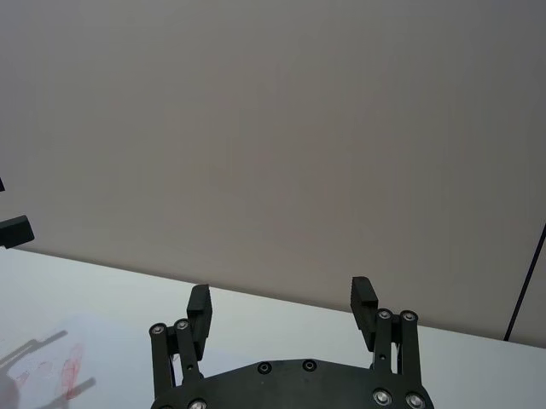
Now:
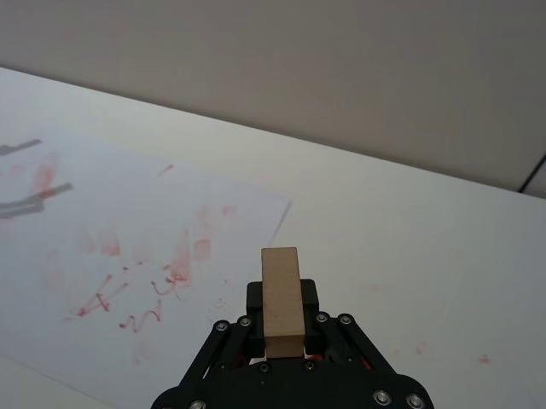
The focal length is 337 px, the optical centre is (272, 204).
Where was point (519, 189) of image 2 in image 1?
[504, 337]
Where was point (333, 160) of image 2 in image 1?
[331, 325]
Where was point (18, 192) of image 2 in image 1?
[45, 395]
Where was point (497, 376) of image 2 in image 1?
out of view
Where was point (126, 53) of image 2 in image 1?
[144, 240]
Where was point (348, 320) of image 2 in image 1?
on the gripper
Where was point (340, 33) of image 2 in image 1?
[323, 223]
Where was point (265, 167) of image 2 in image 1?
[271, 339]
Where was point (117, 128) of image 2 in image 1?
[135, 309]
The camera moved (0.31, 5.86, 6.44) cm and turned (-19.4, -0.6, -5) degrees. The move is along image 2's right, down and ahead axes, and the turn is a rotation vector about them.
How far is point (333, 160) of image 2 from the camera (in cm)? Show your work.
Same point in image 1: (331, 325)
Lens distortion: small
Without the rotation = (331, 325) rotated by (19.4, 0.6, 5) degrees = (326, 211)
Shift in y = 211 − 160 = 51 px
Pixels from centre = 211 − 204 = 7 px
Depth = (focal length × move down − pixels from centre × move ahead) / shift = (337 × 5.86 − 7 × 6.44) / 51 = (1974.82 − 45.08) / 51 = 1929.74 / 51 = 37.8 cm
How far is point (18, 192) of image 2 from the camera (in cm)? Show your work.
Same point in image 1: (45, 395)
Lens distortion: small
Without the rotation = (45, 395) rotated by (19.4, 0.6, 5) degrees = (65, 247)
Shift in y = 247 − 192 = 55 px
Pixels from centre = 247 − 204 = 43 px
Depth = (focal length × move down − pixels from centre × move ahead) / shift = (337 × 5.86 − 43 × 6.44) / 55 = (1974.82 − 276.92) / 55 = 1697.9 / 55 = 30.9 cm
